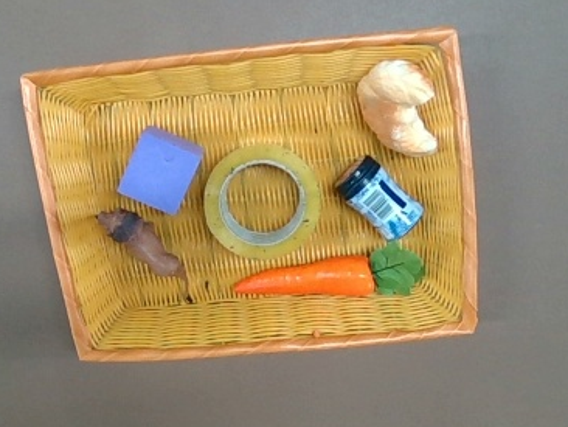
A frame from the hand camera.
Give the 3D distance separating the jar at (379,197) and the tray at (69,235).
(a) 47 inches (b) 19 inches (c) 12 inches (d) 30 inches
c

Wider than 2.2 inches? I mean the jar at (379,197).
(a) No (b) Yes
a

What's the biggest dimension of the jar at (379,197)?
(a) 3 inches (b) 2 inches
a

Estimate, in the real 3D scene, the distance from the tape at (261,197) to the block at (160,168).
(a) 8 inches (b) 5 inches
b

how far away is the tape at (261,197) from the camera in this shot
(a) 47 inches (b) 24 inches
b

